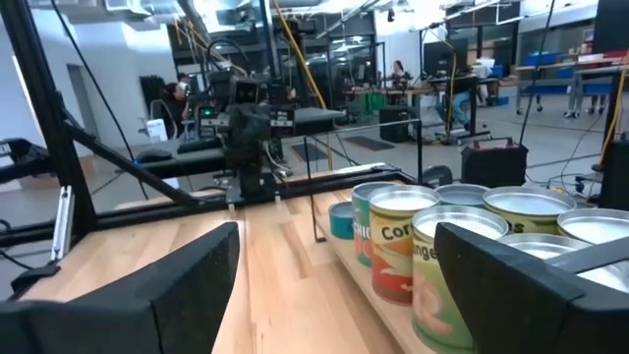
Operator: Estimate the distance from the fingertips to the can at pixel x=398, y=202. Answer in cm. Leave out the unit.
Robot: 21.9
